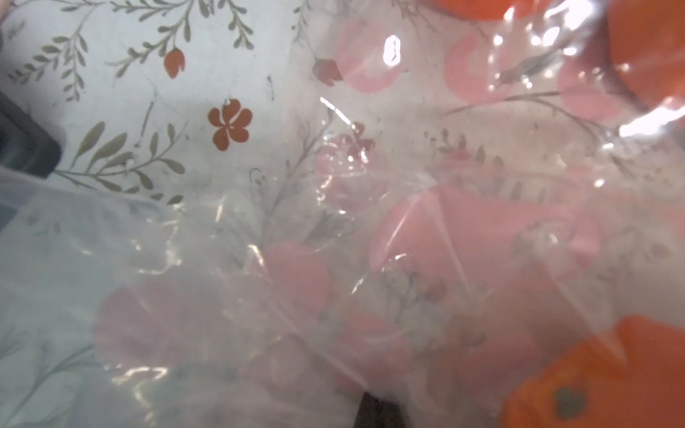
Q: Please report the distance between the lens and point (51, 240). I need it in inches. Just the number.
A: 4.7
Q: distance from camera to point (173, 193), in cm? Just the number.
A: 11.6
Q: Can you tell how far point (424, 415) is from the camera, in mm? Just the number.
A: 89
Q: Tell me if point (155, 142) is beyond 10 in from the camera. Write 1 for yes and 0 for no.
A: 0
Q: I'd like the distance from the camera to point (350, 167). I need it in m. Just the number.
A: 0.108
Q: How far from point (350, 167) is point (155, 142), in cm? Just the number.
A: 7.1
